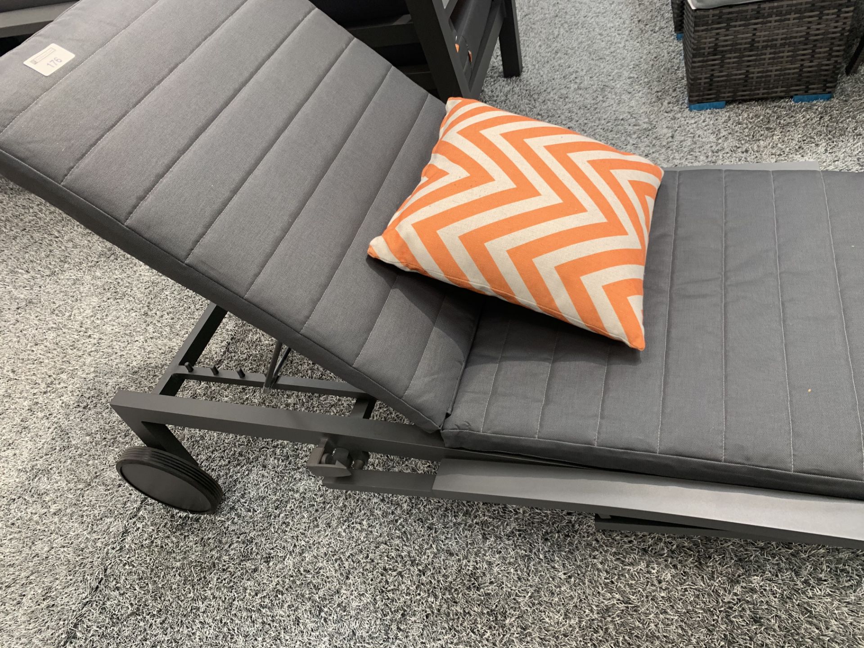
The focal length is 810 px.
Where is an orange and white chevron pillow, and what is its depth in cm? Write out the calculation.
Location: (529, 220)
Edges: (423, 179), (644, 262)
Span in the image = sqrt((644 - 423)^2 + (262 - 179)^2) = 236 px
Actual span: about 34.3 cm
Distance from the camera = focal length * actual span / span in the image = 810 * 34.3 / 236 = 117.7 cm
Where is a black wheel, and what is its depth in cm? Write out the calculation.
Location: (169, 479)
Edges: (119, 457), (220, 501)
Span in the image = sqrt((220 - 119)^2 + (501 - 457)^2) = 110 px
Actual span: about 19.2 cm
Distance from the camera = focal length * actual span / span in the image = 810 * 19.2 / 110 = 141.4 cm
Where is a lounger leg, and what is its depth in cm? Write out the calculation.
Location: (154, 434)
Edges: (111, 406), (197, 463)
Span in the image = sqrt((197 - 111)^2 + (463 - 406)^2) = 103 px
Actual span: about 17.6 cm
Distance from the camera = focal length * actual span / span in the image = 810 * 17.6 / 103 = 138.4 cm
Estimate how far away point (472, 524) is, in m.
1.425
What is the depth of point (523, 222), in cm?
116.5
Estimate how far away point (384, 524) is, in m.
1.453
